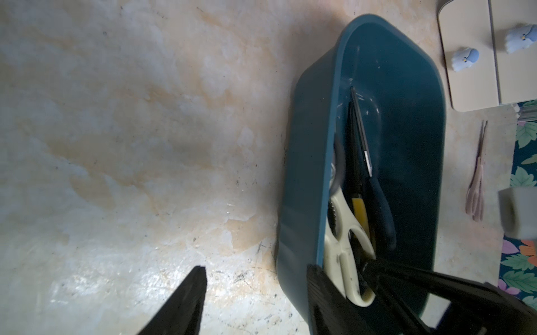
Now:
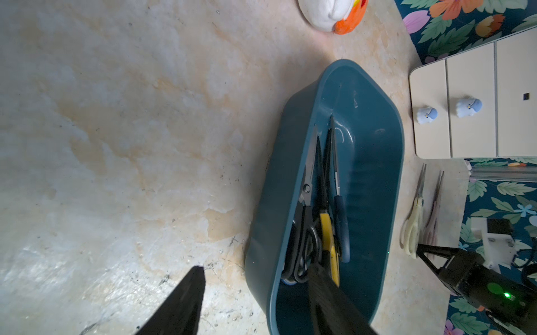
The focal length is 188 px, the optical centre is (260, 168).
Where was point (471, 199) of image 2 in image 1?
[521, 145]
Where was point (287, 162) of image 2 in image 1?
[308, 156]
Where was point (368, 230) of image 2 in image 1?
[408, 210]
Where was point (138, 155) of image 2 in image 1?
[145, 180]
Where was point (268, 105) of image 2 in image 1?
[276, 91]
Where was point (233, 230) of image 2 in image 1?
[258, 236]
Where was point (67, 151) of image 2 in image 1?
[69, 192]
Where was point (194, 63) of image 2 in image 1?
[184, 61]
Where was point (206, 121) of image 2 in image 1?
[210, 125]
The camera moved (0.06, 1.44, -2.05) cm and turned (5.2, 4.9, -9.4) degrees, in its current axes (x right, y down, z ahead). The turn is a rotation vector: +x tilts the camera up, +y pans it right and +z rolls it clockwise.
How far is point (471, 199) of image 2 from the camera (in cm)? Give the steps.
In image 1: (521, 145)
Lens distortion: small
Without the rotation = (521, 145) rotated by (-5.2, -4.9, 9.4) degrees = (478, 201)
Shift in x = 478 - 471 = 7 px, too small to triangulate
Estimated depth ≈ 66.1 cm
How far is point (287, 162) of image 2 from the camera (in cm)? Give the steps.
In image 1: (308, 156)
Lens distortion: small
Without the rotation = (308, 156) rotated by (-5.2, -4.9, 9.4) degrees = (291, 180)
Shift in y = 180 - 162 = 18 px
Pixels from centre = 180 - 168 = 12 px
Depth = (focal length · move down - pixels from centre · move ahead) / shift = (188 · 1.44 - 12 · (-2.05)) / 18 = (270.72 - (-24.6)) / 18 = 295.32 / 18 = 16.4 cm
